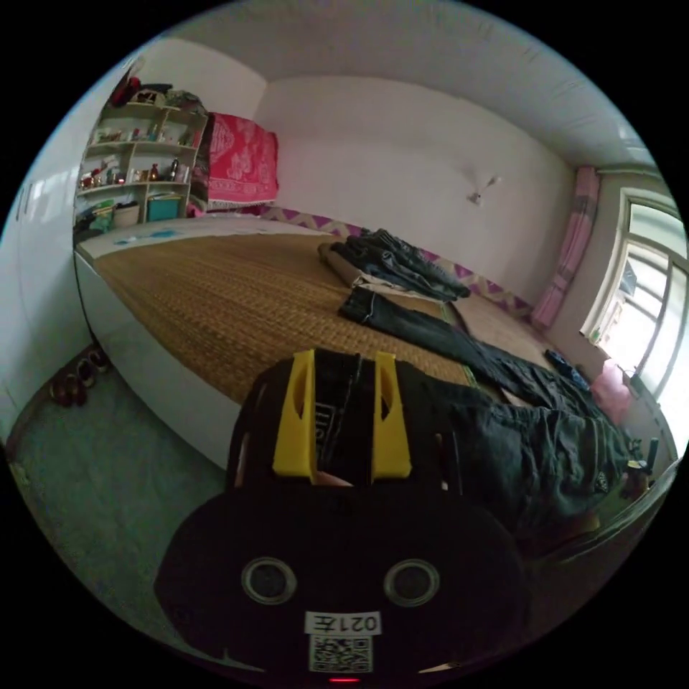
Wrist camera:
Figure out whether point (362, 277) or point (470, 275) is nearer the camera. Answer: Point (362, 277)
Is point (525, 308) farther from the camera than point (507, 397), or is it the other way around? Answer: Point (525, 308)
Figure out whether point (381, 248) or point (415, 214) is nearer the camera. Answer: Point (381, 248)
point (318, 202) further than 0.8 meters from cam
(Y/N) Answer: Y
How long would a straight line from point (362, 277) to point (381, 248) be? Answer: 0.12 meters
